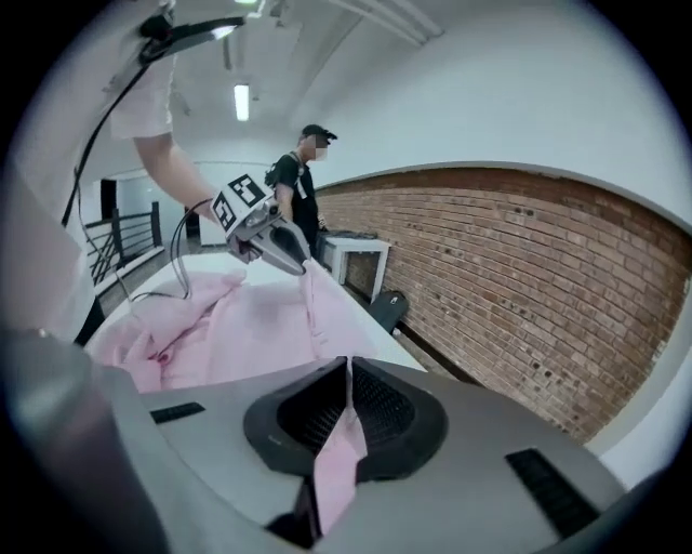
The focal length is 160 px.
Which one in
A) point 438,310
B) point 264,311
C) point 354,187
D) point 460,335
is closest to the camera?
point 264,311

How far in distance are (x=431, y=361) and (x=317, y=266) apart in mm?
1187

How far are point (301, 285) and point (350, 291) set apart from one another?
1734 mm

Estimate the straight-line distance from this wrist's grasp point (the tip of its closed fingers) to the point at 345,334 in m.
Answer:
0.174

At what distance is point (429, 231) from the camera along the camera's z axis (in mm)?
1149

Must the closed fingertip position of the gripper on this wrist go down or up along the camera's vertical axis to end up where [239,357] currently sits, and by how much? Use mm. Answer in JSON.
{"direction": "down", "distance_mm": 54}

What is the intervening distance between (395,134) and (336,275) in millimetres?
1332

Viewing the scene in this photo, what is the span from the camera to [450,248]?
3.376 ft

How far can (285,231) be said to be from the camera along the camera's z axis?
28.1 cm

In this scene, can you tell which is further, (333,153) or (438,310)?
(333,153)

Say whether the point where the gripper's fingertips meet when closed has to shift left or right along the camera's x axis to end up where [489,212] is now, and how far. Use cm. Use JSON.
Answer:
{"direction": "right", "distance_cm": 84.9}

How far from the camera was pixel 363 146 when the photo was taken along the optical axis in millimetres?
1463

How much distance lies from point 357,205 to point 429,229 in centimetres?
106.6

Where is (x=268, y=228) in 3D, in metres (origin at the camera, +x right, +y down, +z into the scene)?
(-0.140, -0.088, 0.257)

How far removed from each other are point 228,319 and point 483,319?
1.245 meters

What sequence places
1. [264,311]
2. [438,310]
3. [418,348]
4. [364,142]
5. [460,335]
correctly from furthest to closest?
[364,142] → [418,348] → [438,310] → [460,335] → [264,311]

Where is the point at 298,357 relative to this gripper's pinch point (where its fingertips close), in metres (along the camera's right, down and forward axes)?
(-0.065, 0.057, 0.106)

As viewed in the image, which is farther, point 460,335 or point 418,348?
point 418,348

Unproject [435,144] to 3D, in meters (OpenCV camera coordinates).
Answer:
(0.585, -0.931, 0.851)

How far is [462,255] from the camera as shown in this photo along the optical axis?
96.1cm

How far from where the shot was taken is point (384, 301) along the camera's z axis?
145.8 centimetres

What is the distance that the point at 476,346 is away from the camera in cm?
89.3

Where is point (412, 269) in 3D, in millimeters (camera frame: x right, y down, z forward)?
(533, -85, 1335)

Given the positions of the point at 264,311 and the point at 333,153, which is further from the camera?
the point at 333,153

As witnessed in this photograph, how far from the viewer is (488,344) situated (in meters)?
0.824

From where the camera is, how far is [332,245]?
1.274 m

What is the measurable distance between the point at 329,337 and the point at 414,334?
1304 millimetres
